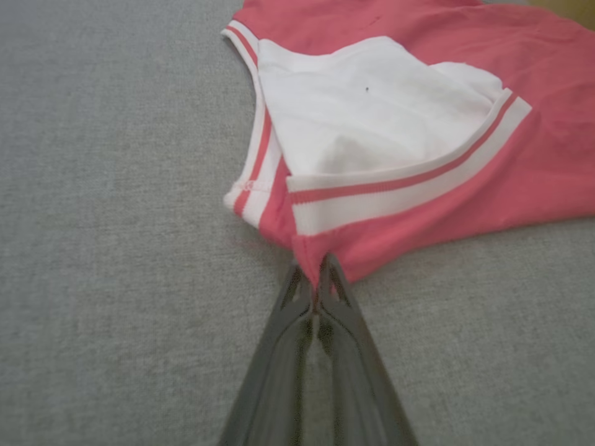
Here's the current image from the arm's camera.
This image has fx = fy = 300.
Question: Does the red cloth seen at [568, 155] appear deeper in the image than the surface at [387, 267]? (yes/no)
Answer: Yes.

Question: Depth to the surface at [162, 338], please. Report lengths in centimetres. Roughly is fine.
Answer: Around 10 cm.

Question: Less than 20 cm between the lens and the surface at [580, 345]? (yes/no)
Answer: Yes.

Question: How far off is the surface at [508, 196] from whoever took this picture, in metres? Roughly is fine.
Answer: Around 0.14 m.

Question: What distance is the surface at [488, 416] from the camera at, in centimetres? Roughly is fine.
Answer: Around 10 cm.

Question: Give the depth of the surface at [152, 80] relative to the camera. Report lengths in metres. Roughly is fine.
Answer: Around 0.16 m.

